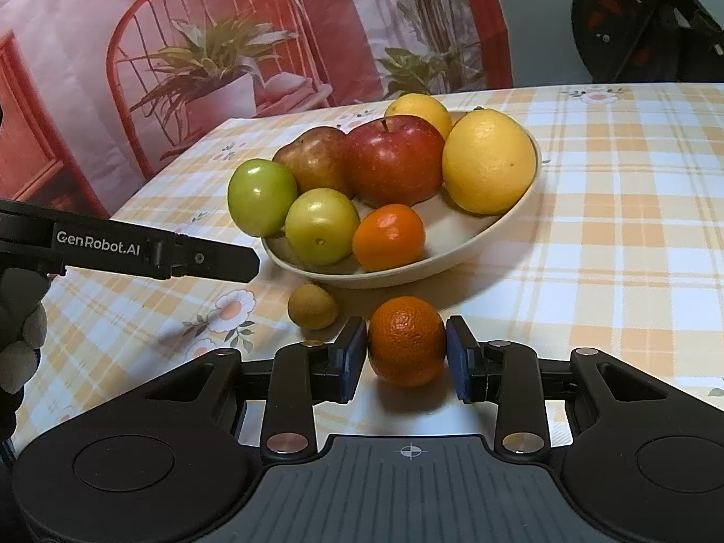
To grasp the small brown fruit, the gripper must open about 27 millimeters.
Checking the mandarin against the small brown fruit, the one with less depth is the mandarin.
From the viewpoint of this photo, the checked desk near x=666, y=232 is 192 millimeters away.
